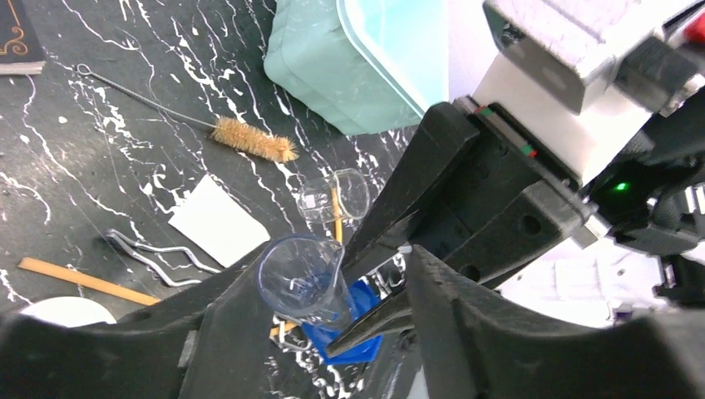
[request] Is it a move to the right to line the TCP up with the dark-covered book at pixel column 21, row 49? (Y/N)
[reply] N
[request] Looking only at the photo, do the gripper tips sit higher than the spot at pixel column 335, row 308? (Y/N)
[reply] Y.
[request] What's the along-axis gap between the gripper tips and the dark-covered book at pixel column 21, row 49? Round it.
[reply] Approx. 14 centimetres.
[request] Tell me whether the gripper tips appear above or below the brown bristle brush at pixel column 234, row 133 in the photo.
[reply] The gripper tips appear below the brown bristle brush at pixel column 234, row 133 in the photo.
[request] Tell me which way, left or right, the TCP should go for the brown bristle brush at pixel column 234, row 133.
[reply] Confirmed: left.
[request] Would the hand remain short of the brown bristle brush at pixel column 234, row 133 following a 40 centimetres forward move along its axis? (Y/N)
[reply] N
